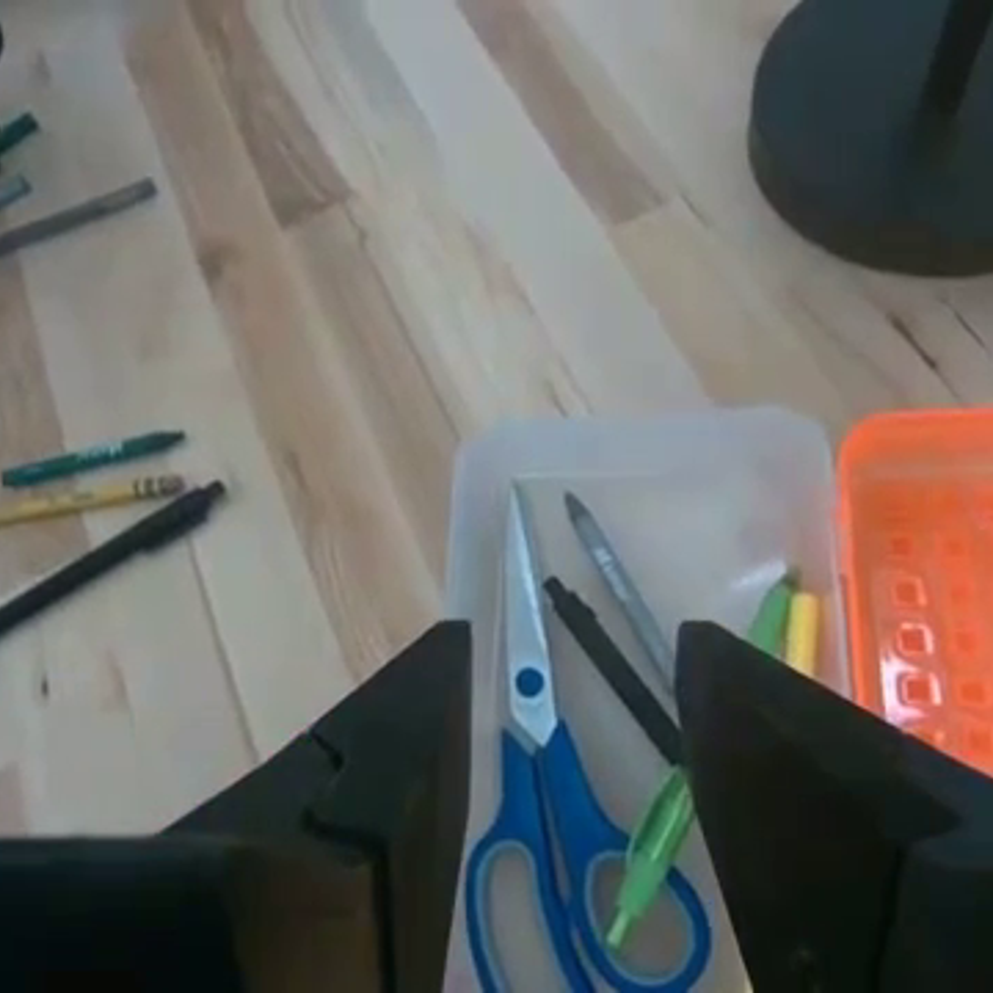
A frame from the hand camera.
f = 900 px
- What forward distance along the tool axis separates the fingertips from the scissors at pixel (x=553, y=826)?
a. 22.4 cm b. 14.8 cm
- b
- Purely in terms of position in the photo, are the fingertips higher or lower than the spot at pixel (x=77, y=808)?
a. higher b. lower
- a
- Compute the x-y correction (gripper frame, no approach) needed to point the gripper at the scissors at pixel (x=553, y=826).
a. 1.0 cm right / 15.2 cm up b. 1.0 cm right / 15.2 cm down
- b
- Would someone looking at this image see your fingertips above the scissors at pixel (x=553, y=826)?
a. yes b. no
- a
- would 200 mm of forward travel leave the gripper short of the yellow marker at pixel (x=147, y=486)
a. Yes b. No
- a
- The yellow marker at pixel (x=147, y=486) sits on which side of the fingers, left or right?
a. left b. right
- a
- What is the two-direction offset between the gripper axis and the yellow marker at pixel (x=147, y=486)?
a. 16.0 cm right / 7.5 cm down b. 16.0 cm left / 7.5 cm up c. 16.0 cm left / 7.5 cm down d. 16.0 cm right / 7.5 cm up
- c
